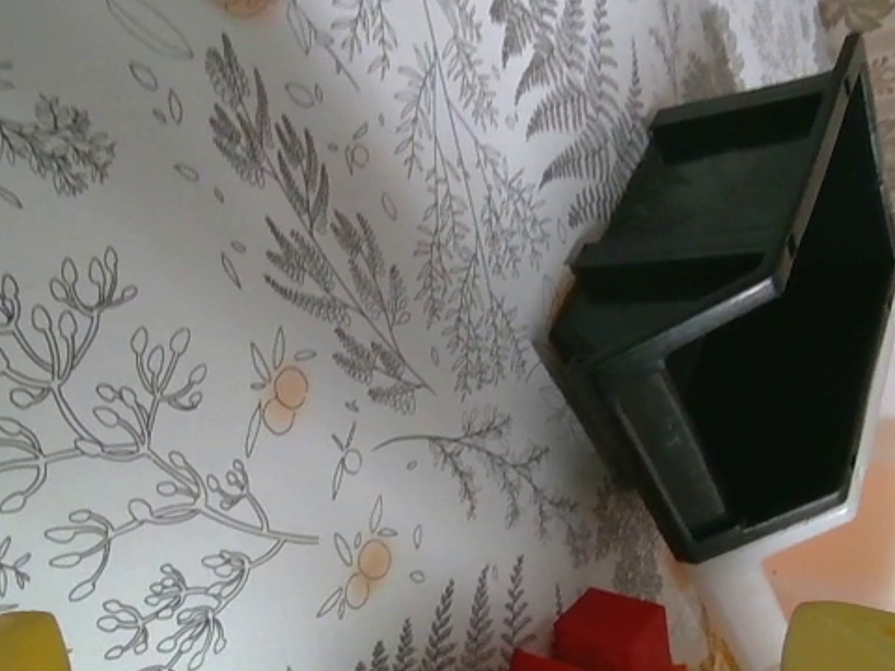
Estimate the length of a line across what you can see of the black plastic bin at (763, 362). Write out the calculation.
Actual size: about 17.6 cm
Opposite edges: (670, 110), (827, 507)
Size in pixels = sqrt((827 - 670)^2 + (507 - 110)^2) = 427 px
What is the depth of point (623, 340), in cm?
23.0
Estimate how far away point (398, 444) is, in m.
0.214
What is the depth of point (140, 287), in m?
0.156
